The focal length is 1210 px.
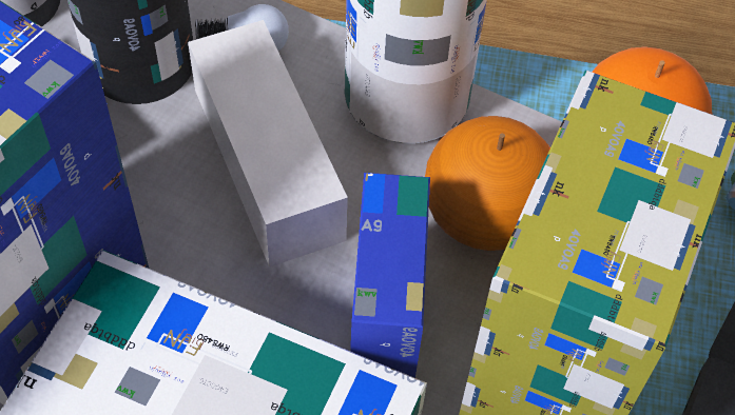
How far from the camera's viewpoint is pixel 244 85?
588 millimetres

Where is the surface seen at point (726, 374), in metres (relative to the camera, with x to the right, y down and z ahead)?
(0.161, 0.075, 0.548)

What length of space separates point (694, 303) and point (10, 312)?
31.4cm

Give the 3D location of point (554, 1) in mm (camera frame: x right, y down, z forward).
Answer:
(286, -316, 1853)

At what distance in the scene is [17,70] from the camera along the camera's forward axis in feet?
1.419

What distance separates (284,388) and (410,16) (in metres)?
0.172

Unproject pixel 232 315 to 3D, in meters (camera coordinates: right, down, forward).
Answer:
(-0.056, 0.045, 0.500)

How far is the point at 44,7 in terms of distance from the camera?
2.126 ft

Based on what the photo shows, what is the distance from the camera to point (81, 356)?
1.601ft

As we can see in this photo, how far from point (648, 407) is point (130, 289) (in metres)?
0.238

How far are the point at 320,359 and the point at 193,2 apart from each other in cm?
26.1

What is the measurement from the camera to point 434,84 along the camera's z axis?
1.894 feet

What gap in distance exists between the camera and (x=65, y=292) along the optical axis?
0.512 metres

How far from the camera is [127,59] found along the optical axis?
59.8 cm

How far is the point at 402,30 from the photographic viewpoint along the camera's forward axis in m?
0.542

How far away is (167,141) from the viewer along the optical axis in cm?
61.8

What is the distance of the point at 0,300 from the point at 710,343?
1.050ft
